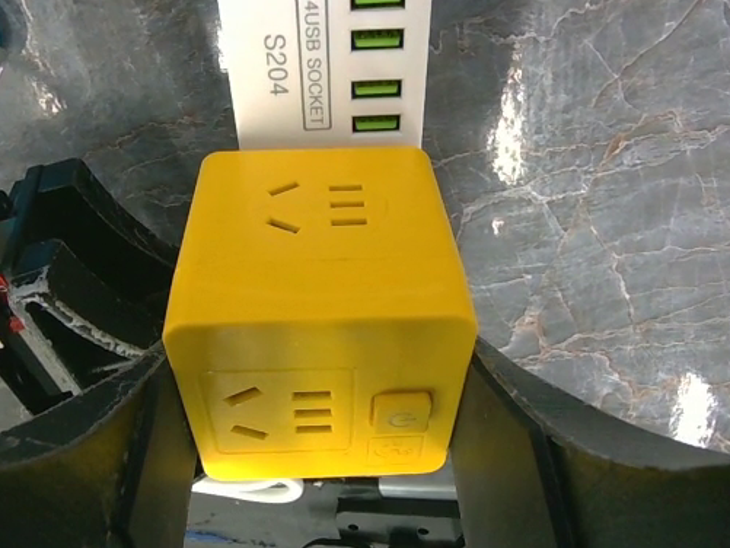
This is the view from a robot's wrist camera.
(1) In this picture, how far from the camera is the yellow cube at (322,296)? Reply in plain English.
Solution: I'd say 10.7 cm.
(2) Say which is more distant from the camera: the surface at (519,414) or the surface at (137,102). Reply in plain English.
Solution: The surface at (137,102) is further.
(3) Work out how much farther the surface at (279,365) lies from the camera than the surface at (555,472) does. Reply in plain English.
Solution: Estimated 3.7 cm.
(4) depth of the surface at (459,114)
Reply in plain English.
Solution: About 19.7 cm from the camera.
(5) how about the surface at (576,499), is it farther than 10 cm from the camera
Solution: no
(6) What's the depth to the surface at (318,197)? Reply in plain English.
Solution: I'd estimate 12.7 cm.
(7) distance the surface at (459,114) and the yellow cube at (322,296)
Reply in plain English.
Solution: Just about 11.5 cm.
